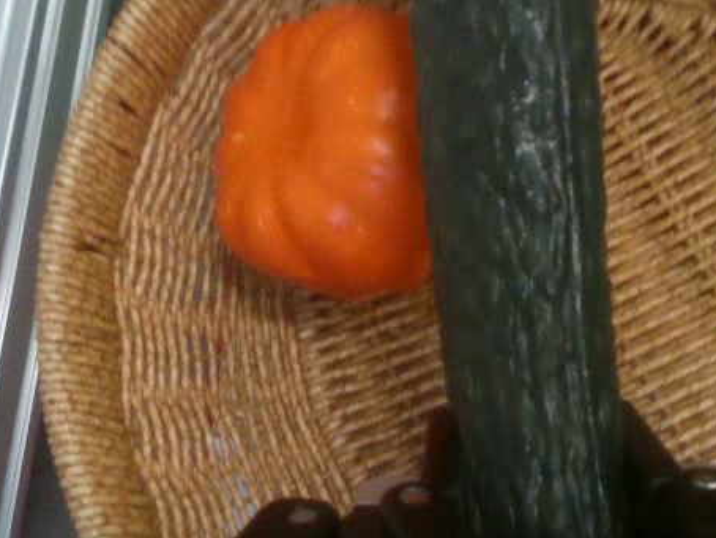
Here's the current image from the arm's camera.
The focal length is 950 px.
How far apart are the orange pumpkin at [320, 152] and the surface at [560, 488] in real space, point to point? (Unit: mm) 124 mm
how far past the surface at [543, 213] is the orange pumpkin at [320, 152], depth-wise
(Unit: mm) 94 mm
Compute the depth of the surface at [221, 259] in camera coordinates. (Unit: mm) 301 mm
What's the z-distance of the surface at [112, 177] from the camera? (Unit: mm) 289 mm
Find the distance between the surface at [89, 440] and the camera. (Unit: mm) 269 mm
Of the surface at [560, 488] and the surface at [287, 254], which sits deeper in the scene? the surface at [287, 254]
